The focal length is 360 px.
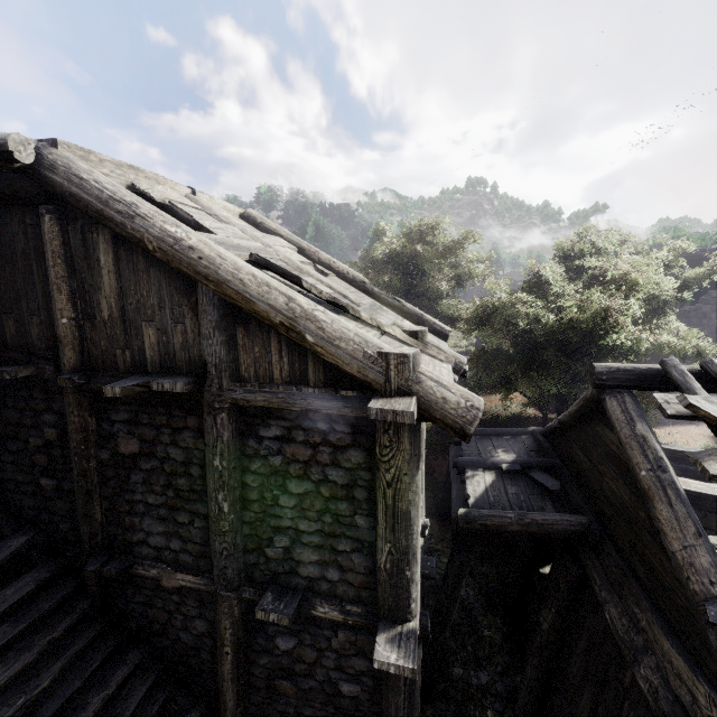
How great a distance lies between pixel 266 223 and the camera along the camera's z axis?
8961mm

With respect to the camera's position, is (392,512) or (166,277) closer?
(392,512)

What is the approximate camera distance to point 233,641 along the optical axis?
202 inches

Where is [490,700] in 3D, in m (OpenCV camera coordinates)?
(2.77, 7.21, 7.55)

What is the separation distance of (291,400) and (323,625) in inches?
126

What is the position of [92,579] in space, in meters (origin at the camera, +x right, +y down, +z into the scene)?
(-4.22, 3.51, 5.69)

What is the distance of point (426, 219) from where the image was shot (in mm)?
19266

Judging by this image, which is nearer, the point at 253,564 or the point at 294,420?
the point at 294,420

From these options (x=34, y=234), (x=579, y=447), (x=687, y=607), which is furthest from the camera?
(x=579, y=447)

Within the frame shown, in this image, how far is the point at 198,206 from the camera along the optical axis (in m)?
6.92

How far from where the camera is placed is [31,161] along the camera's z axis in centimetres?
447

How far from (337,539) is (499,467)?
5.57m

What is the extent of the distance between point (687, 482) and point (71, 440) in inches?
469

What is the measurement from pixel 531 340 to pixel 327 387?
9.56 meters

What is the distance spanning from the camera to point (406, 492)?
14.0 ft

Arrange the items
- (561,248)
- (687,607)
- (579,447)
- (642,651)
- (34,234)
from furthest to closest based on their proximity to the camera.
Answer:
(561,248) > (579,447) > (34,234) > (642,651) > (687,607)

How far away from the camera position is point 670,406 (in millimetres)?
4512

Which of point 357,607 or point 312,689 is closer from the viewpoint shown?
point 357,607

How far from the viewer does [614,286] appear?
1112 cm

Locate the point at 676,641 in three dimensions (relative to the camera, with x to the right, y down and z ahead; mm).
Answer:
(3665, 3264, 4137)

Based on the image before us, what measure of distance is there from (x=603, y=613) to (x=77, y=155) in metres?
10.4

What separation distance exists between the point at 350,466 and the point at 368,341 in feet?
5.33

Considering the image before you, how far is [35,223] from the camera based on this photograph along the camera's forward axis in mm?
5020
